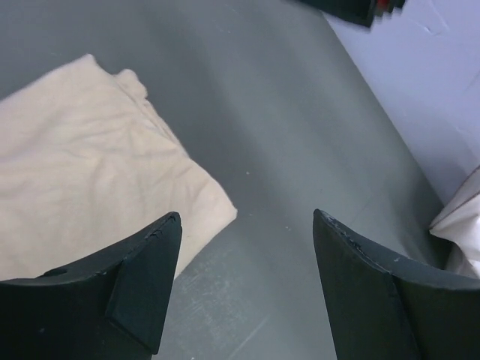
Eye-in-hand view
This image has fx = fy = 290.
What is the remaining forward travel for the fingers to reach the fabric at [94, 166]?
8.7 cm
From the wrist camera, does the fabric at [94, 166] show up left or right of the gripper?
left
